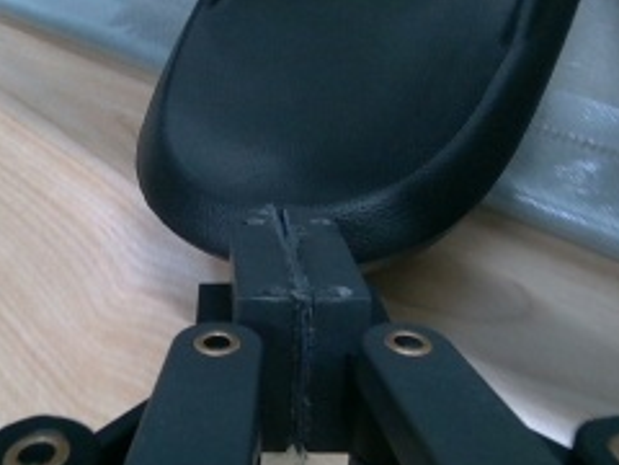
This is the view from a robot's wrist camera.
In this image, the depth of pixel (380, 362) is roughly 0.07 m.
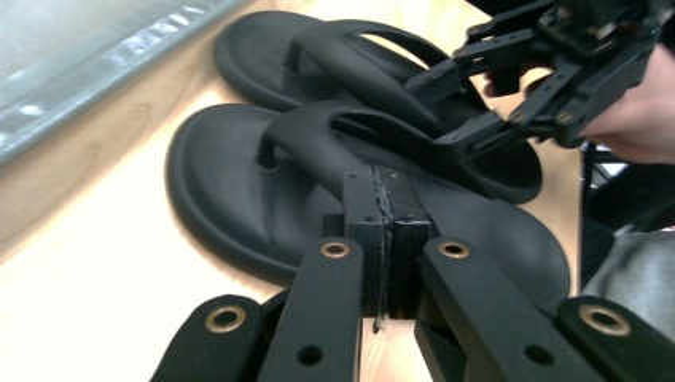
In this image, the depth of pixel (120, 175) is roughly 0.20 m.
